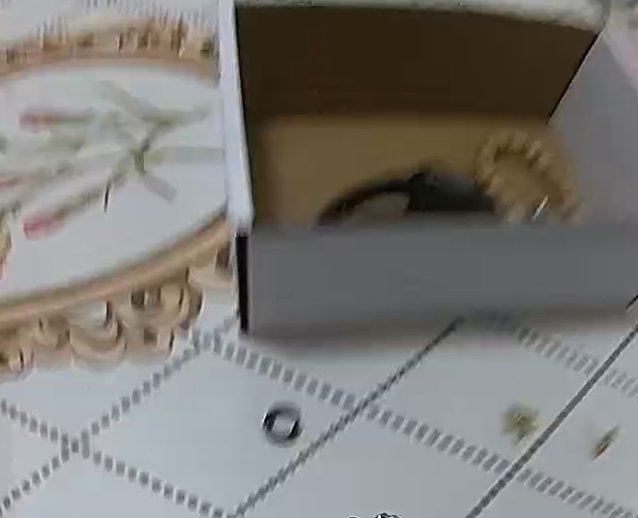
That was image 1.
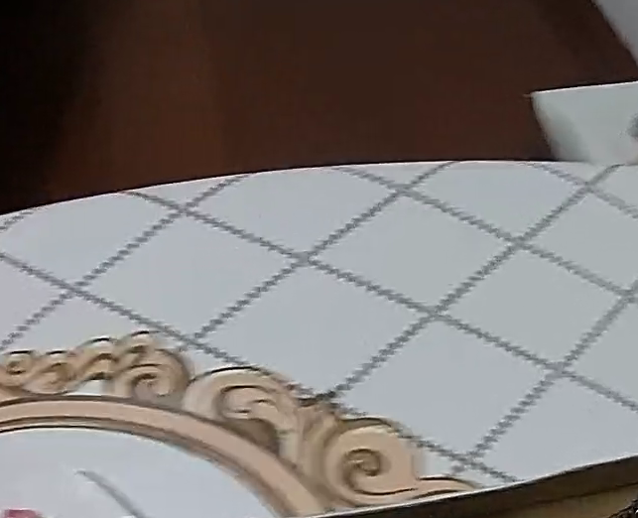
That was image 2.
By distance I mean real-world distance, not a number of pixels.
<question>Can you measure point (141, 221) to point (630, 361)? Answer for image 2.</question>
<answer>9.5 inches.</answer>
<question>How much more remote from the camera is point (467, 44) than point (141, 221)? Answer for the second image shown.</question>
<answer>30.4 inches.</answer>
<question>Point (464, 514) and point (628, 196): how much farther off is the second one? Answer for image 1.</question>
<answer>2.0 inches.</answer>
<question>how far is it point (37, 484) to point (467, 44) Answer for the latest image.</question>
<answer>41.1 inches.</answer>
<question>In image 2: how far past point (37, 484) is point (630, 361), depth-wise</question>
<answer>1.7 inches.</answer>
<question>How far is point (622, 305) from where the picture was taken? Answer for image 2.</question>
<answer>10.9 inches.</answer>
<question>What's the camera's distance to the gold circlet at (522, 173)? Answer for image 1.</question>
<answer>11.3 inches.</answer>
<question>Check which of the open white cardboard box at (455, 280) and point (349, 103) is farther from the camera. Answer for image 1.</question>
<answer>Point (349, 103).</answer>
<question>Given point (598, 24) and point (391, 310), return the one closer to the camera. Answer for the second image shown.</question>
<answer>Point (391, 310).</answer>
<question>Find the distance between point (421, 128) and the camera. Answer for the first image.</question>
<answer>11.6 inches.</answer>
